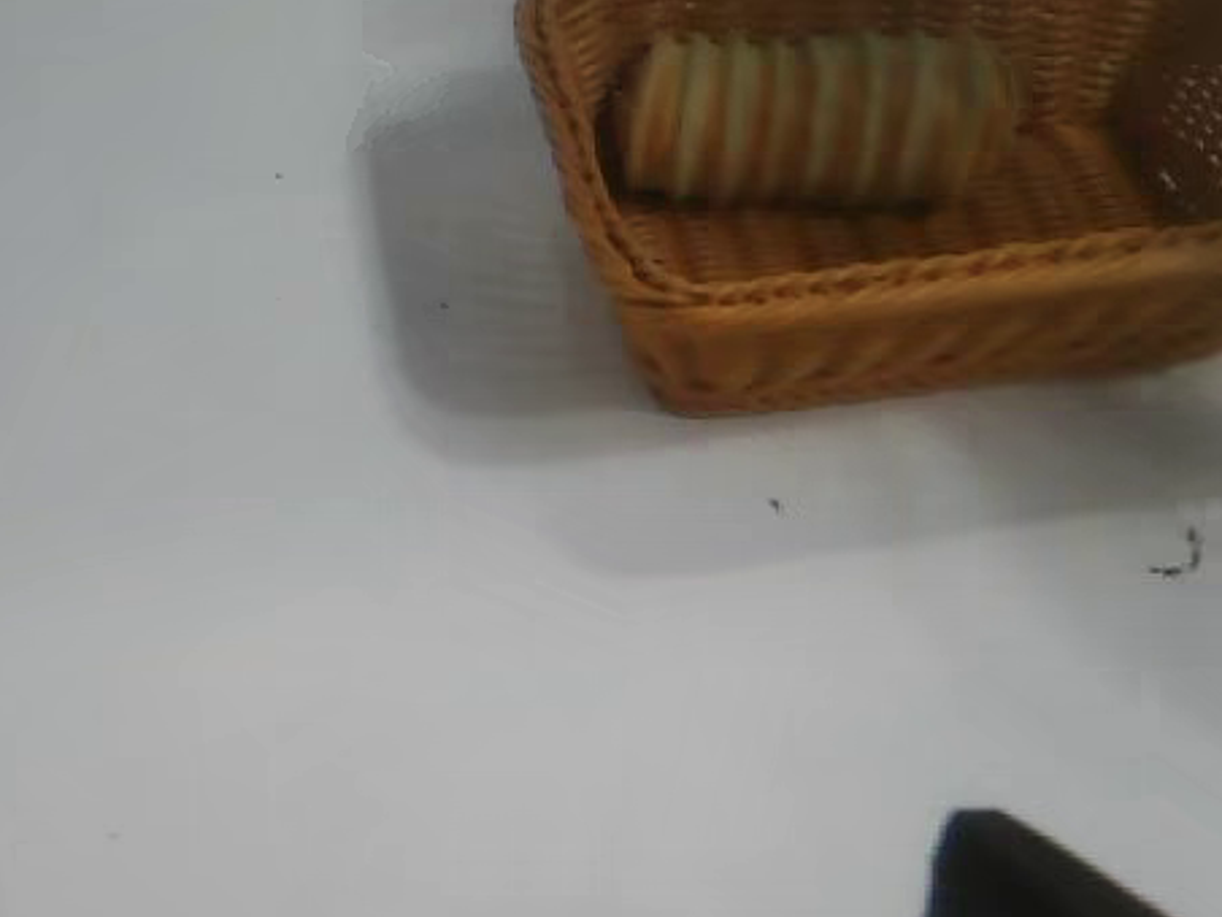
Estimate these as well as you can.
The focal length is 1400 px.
### How broad is the bread?
1) 56 millimetres
2) 100 millimetres
1

### What would the bread measure tip to tip?
1) 66 millimetres
2) 137 millimetres
2

### Estimate how far from the lens the basket is.
1) 378 millimetres
2) 209 millimetres
1

### What's the distance from my viewpoint to the bread?
1) 911 millimetres
2) 1782 millimetres
3) 3488 millimetres
4) 465 millimetres
4

### For the log: distance between the bread at (812,112) and the basket at (885,277)?
1) 28 millimetres
2) 57 millimetres
3) 115 millimetres
3

